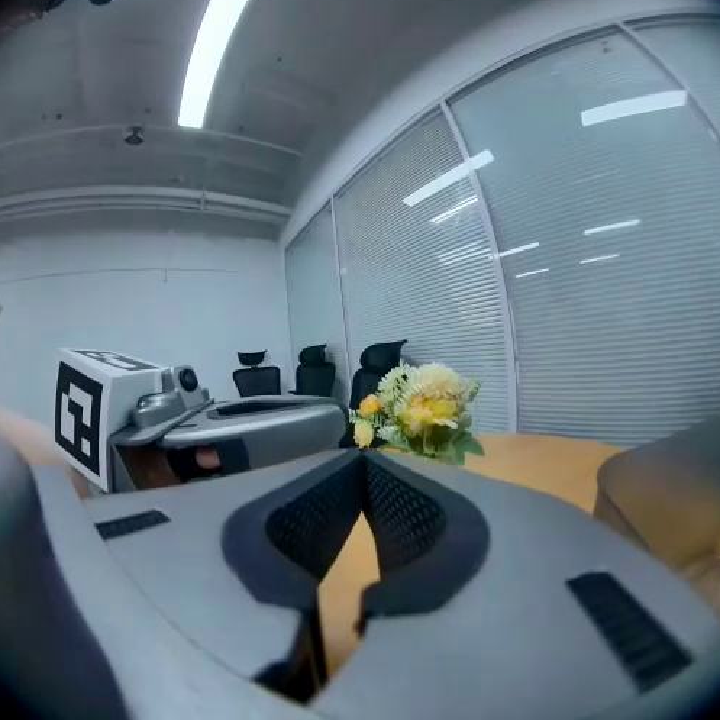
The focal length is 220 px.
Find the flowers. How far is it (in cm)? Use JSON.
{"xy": [419, 406], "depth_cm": 24.8}
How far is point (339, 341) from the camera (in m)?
1.623
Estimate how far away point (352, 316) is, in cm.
149.2
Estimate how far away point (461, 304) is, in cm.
90.6
